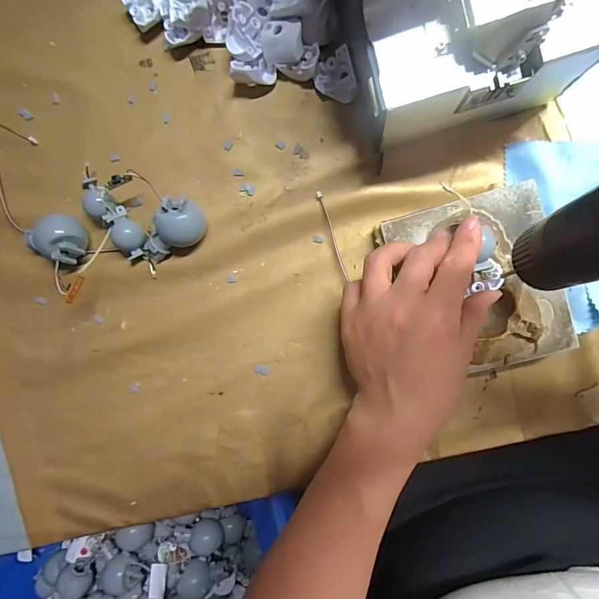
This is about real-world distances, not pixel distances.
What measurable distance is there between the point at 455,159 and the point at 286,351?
0.193 metres

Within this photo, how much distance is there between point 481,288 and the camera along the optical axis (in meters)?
0.260

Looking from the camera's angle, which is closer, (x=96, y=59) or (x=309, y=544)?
(x=309, y=544)

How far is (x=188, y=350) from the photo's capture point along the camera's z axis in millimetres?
321

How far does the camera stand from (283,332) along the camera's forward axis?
0.311m

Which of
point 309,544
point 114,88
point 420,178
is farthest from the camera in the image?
point 114,88

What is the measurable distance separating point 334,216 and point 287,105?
0.096 meters

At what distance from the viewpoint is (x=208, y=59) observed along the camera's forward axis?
1.036ft

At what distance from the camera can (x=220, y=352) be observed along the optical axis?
319 mm

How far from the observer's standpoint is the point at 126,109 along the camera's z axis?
12.85 inches

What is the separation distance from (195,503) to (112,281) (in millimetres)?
195

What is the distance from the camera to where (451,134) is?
0.292 metres

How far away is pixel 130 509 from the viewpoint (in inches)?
13.23

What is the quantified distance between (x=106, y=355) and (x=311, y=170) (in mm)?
230

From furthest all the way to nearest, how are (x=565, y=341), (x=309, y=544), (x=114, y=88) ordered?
(x=114, y=88) > (x=565, y=341) > (x=309, y=544)

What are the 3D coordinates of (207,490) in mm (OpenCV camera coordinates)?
(-75, 157, 325)

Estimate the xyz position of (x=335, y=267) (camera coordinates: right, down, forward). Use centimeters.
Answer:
(2.8, -2.5, 30.2)

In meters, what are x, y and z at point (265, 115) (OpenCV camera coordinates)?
(-0.026, -0.143, 0.308)

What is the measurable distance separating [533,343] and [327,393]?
0.148m

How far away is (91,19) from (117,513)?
16.60 inches

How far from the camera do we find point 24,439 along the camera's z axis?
1.150 ft

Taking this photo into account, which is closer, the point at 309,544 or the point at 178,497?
the point at 309,544

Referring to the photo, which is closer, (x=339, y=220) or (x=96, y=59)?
(x=339, y=220)
